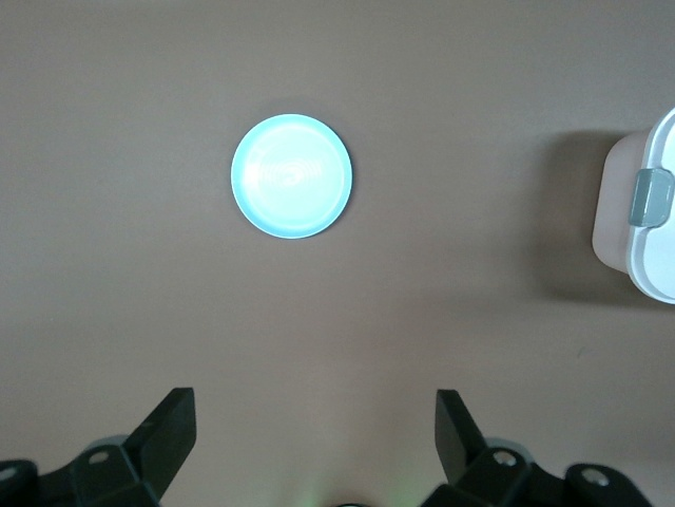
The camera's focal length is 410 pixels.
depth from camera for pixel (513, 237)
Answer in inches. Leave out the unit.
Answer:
24.6
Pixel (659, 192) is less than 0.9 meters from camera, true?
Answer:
Yes
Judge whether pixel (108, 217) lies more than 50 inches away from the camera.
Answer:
No
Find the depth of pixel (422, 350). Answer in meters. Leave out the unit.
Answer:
0.661
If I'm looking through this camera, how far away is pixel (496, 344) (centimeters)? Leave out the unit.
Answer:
65.1
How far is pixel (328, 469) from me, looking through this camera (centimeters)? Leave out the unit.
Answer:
70.4
